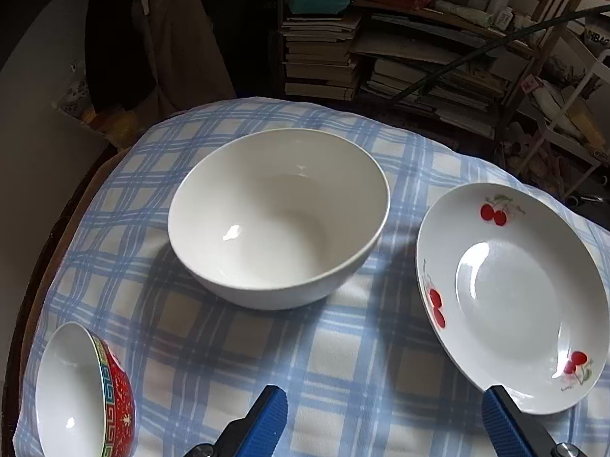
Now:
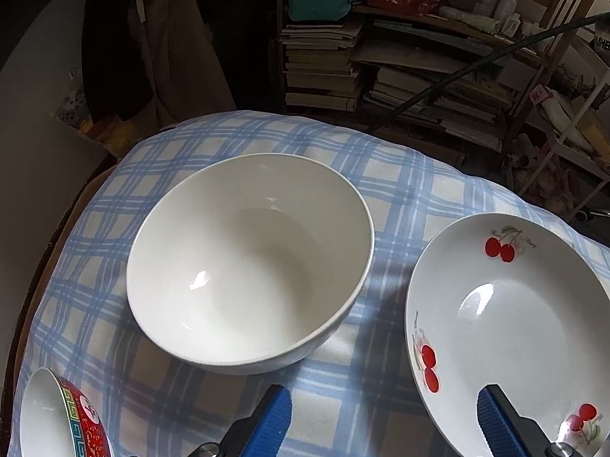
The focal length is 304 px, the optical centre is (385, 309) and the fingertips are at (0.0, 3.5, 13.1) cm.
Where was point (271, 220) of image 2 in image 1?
[296, 185]
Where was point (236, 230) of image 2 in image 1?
[263, 194]
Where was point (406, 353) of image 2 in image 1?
[418, 293]
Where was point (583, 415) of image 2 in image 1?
[575, 360]
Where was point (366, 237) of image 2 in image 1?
[382, 197]
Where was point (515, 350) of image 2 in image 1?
[511, 300]
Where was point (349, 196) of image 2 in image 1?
[366, 163]
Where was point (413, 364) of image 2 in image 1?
[425, 300]
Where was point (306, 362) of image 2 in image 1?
[327, 306]
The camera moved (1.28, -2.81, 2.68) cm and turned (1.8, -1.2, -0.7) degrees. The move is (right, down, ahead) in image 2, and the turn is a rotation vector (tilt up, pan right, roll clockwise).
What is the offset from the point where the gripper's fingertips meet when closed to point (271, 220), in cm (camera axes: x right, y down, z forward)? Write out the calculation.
Match in image 1: (296, 185)
Lens distortion: large, but it has little effect on this depth
Corrected for the turn = (296, 185) rotated by (-1.8, 1.2, 0.7) degrees = (305, 196)
Disparity in x = 305 - 271 = 34 px
Pixels from centre = 305 - 385 = -80 px
Depth = (focal length × move right - pixels from centre × move ahead) / disparity = (304 × 1.28 - (-80) × 2.68) / 34 = (389.12 - (-214.4)) / 34 = 603.52 / 34 = 17.8 cm
Right of the camera ≈ -7.2 cm
Down from the camera ≈ -5.7 cm
Offset = (right, down, depth) - fingertips = (-7.2, -5.7, 17.8) - (0.0, 3.5, 13.1) = (-7.2, -9.2, 4.7) cm
Is that point where the fingertips would close? no
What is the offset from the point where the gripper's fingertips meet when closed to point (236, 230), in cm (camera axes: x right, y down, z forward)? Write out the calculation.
Match in image 1: (263, 194)
Lens distortion: large, but it has little effect on this depth
Corrected for the turn = (263, 194) rotated by (-1.8, 1.2, 0.7) degrees = (273, 204)
Disparity in x = 273 - 236 = 37 px
Pixels from centre = 273 - 385 = -112 px
Depth = (focal length × move right - pixels from centre × move ahead) / disparity = (304 × 1.28 - (-112) × 2.68) / 37 = (389.12 - (-300.16)) / 37 = 689.28 / 37 = 18.6 cm
Right of the camera ≈ -10.2 cm
Down from the camera ≈ -5.4 cm
Offset = (right, down, depth) - fingertips = (-10.2, -5.4, 18.6) - (0.0, 3.5, 13.1) = (-10.2, -8.9, 5.5) cm
Is that point where the fingertips would close? no
